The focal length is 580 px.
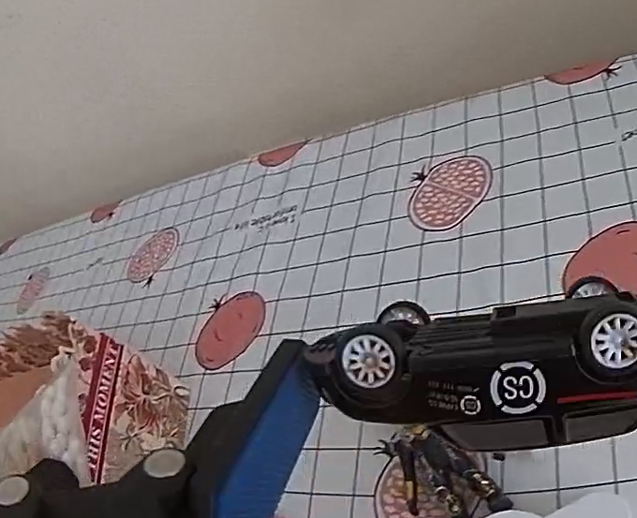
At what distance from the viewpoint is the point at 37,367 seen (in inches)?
17.46

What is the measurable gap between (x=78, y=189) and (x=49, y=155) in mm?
72

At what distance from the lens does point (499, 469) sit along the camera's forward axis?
28.0cm

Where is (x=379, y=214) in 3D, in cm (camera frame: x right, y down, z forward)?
(4.7, -3.4, 44.1)

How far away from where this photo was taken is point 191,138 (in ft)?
2.251

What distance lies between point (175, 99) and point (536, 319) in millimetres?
617

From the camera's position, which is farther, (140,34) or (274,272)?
(140,34)

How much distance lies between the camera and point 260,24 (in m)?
0.536

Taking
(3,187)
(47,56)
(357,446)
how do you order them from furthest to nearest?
(3,187) → (47,56) → (357,446)

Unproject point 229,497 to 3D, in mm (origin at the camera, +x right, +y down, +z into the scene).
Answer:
(-15, 34, 79)

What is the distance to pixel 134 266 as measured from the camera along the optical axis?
59.6cm

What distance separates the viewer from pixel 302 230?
48.0cm

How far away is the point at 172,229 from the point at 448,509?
41.8 cm

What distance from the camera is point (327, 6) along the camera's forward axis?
1.647 ft

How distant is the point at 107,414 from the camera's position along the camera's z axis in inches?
14.11

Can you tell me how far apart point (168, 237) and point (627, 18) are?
497 mm

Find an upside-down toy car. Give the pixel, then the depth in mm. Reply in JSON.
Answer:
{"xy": [510, 369], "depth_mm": 91}
